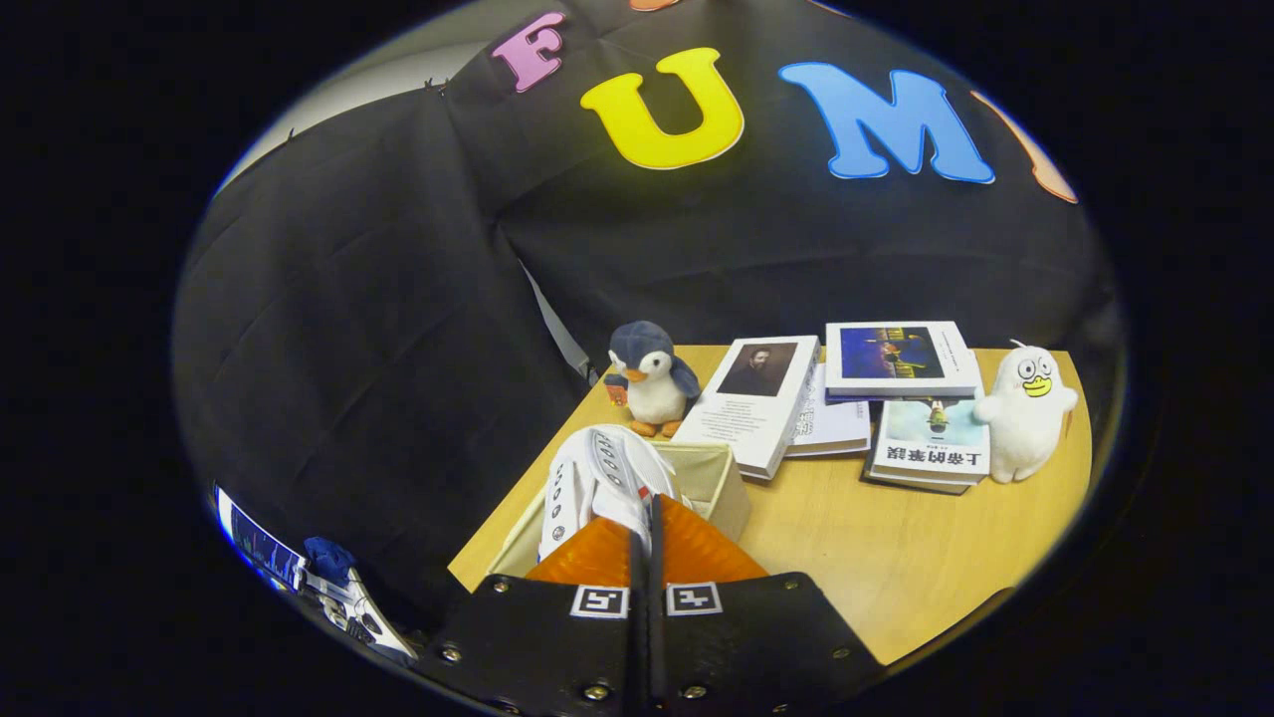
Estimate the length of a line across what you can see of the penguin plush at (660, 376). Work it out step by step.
Real size ≈ 10.9 cm
Opposite edges: (626, 387), (689, 368)
Apparent size = √((689 - 626)² + (387 - 368)²) = 66 px
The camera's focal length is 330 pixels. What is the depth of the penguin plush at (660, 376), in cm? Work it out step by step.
Depth = focal length · real size / apparent size = 330 · 10.9 / 66 = 54.5 cm
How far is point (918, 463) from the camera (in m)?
0.27
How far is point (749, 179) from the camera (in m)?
0.50
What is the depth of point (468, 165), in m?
0.71
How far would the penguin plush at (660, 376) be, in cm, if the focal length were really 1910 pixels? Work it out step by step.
Depth = focal length · real size / apparent size = 1910 · 10.9 / 66 = 315.4 cm
